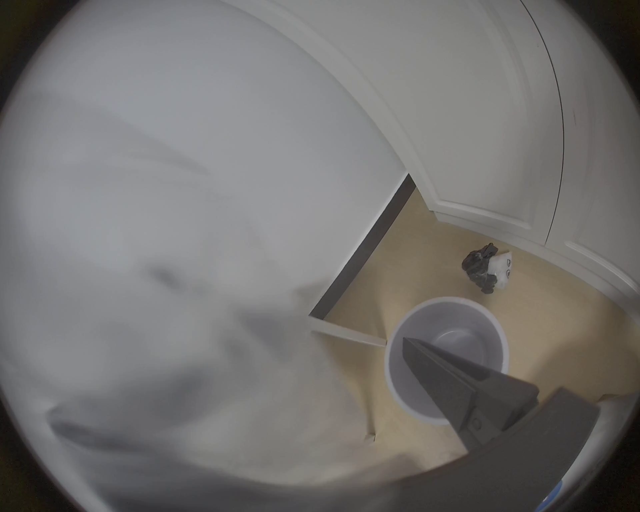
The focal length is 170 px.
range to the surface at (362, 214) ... 69.6 cm
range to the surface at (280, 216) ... 56.2 cm
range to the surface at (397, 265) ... 65.9 cm
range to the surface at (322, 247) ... 67.8 cm
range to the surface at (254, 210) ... 51.9 cm
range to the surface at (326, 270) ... 73.0 cm
